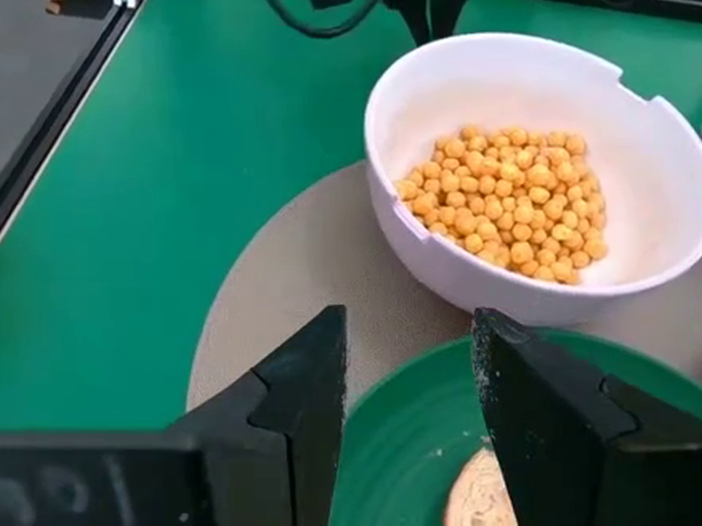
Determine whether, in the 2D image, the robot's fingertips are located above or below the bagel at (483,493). Above.
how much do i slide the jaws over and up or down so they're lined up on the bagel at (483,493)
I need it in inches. right 1.7, then down 5.1
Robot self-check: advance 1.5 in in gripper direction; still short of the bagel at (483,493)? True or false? True.
